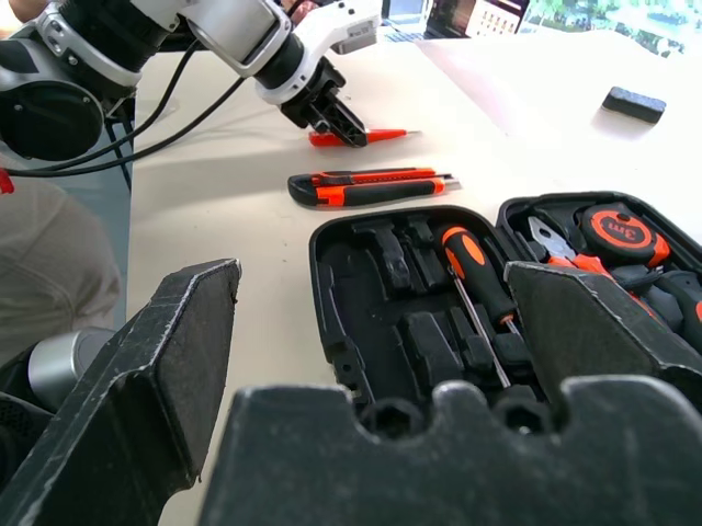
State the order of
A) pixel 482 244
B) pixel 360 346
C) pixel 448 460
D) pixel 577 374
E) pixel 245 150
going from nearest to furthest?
pixel 448 460
pixel 577 374
pixel 360 346
pixel 482 244
pixel 245 150

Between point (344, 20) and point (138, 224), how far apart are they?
0.772 ft

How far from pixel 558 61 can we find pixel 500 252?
0.468m

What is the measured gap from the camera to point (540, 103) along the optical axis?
0.521m

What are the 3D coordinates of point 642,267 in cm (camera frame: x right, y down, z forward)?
(21.4, 0.5, 30.6)

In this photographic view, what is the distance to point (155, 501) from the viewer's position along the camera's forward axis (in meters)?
0.062

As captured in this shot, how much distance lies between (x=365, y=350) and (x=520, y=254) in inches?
5.18

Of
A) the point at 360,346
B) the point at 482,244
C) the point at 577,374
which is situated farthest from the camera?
the point at 482,244

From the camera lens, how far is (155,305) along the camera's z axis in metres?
0.068

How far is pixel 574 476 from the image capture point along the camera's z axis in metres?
0.042

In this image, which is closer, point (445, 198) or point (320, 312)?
point (320, 312)

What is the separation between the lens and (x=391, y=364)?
253 mm

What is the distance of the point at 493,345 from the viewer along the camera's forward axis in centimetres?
25.5

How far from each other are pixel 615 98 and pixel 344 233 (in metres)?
0.402

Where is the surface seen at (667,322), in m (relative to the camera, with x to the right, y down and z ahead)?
(0.206, 0.039, 0.272)

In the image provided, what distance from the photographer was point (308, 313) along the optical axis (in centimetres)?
28.6

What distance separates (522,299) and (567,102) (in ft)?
1.736

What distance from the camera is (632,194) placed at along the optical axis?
37.8 cm

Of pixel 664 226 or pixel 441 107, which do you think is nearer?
pixel 664 226

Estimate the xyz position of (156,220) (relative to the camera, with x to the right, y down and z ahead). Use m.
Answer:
(-0.153, -0.033, 0.349)

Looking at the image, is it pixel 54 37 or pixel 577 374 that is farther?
pixel 54 37

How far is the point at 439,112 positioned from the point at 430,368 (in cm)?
35.8

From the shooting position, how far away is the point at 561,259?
306mm
